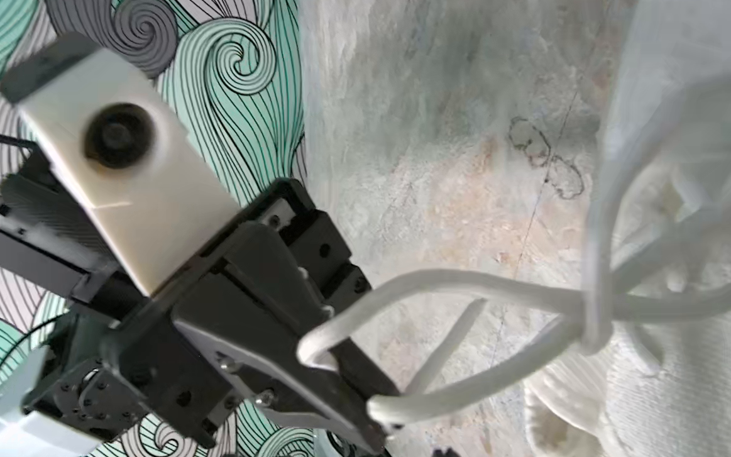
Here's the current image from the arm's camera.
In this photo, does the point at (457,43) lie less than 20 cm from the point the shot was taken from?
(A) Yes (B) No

B

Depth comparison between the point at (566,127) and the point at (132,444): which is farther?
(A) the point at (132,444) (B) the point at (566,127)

A

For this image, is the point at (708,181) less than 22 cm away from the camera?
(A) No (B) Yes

B

